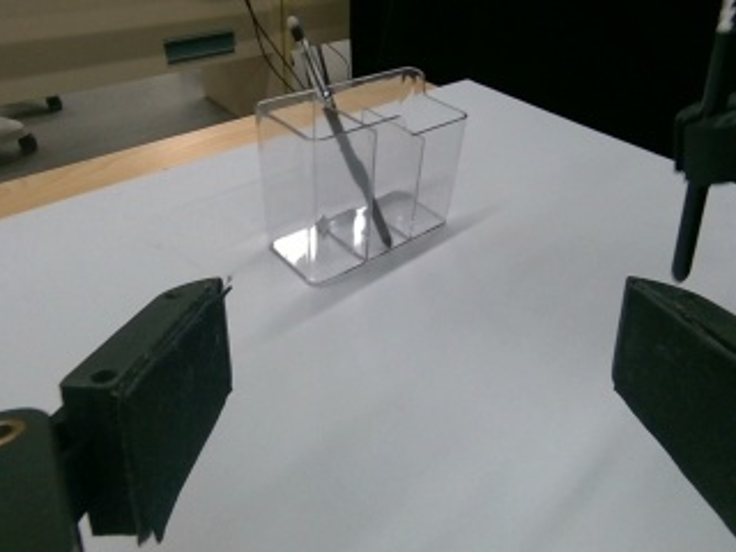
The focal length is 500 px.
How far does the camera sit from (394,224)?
337 millimetres

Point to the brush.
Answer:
(336, 127)

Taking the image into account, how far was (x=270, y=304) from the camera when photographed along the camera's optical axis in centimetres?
30.5

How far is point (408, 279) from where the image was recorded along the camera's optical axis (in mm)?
329

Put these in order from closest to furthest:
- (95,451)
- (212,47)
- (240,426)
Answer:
(95,451) < (240,426) < (212,47)

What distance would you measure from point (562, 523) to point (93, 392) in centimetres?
21.2

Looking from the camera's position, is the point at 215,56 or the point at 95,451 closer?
the point at 95,451

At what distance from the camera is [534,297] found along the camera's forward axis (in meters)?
0.322

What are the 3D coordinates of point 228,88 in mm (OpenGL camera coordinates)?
(-531, 716, -1902)

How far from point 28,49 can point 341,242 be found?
1271 millimetres

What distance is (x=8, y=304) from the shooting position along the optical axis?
0.293 meters

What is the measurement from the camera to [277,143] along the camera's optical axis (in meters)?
0.278

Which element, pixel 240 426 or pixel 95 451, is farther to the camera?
pixel 240 426

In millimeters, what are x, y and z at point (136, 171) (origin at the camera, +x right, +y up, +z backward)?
(-209, 95, -451)

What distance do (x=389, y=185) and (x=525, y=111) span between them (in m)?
0.331

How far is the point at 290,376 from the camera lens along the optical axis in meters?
0.265

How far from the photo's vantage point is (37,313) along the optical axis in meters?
0.288

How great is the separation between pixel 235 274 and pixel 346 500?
165mm
